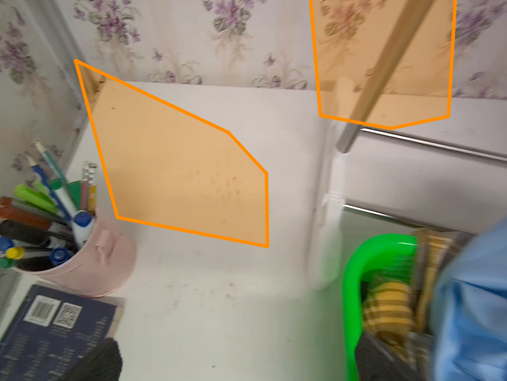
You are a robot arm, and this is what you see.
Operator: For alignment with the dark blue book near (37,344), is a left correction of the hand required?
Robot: yes
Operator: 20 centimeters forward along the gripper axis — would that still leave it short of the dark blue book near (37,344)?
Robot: no
